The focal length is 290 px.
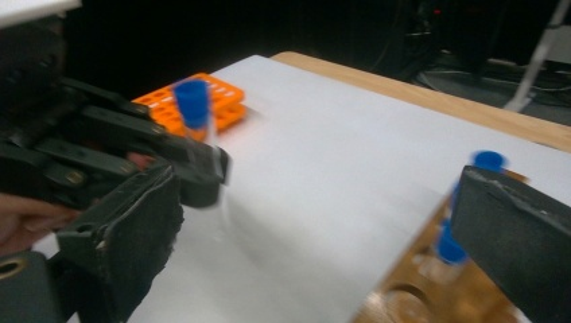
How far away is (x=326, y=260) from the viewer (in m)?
0.262

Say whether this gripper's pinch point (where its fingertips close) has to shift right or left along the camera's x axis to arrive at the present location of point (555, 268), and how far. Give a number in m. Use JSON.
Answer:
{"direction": "right", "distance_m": 0.047}

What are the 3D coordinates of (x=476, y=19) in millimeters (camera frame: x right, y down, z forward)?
(988, -733, 1502)

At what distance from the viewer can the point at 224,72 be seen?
618 mm

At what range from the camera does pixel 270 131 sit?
430mm

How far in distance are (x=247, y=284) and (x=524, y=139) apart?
404 millimetres

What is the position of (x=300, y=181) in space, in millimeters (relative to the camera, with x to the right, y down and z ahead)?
(19, 23, 344)

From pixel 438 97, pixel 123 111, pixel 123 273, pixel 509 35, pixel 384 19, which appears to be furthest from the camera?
pixel 509 35

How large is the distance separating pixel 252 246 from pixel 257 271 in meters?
0.027

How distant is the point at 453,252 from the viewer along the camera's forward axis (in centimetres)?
13.0

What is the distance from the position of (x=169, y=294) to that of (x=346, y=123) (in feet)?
1.015

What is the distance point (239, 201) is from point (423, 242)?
0.206m

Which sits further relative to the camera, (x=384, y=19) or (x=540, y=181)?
(x=384, y=19)

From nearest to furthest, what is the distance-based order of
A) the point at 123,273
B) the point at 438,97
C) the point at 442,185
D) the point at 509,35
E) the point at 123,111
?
the point at 123,273
the point at 123,111
the point at 442,185
the point at 438,97
the point at 509,35

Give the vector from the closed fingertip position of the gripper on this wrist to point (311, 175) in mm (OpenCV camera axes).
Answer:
(23, 11, 236)

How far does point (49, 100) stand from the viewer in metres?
0.162

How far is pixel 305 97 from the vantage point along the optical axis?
495 millimetres

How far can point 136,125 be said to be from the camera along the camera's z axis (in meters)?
0.173

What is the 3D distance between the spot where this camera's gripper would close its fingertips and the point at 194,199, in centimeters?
7.3

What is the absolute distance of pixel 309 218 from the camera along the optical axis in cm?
30.0

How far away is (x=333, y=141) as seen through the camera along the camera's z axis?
1.294 feet

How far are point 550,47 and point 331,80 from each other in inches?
54.06

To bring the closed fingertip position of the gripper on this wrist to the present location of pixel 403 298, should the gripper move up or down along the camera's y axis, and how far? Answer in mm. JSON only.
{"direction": "down", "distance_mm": 64}

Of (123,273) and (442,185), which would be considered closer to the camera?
(123,273)

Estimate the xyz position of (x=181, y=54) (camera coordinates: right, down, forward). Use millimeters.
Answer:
(-393, -404, 1104)

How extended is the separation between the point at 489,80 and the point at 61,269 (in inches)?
84.10
